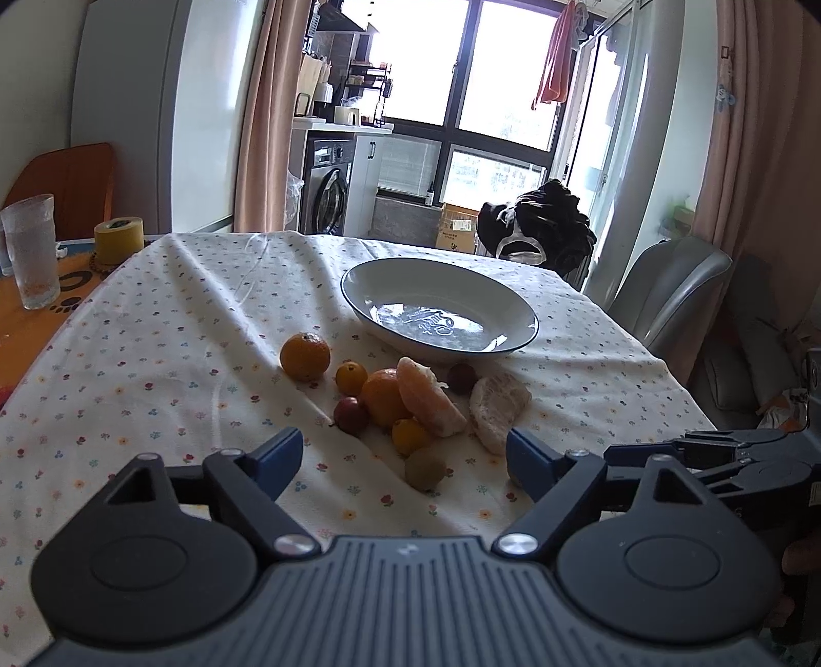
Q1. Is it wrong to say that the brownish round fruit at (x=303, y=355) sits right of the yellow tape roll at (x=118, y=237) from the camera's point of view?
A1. no

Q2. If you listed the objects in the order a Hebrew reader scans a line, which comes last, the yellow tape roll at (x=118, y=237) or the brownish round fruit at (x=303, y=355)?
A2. the yellow tape roll

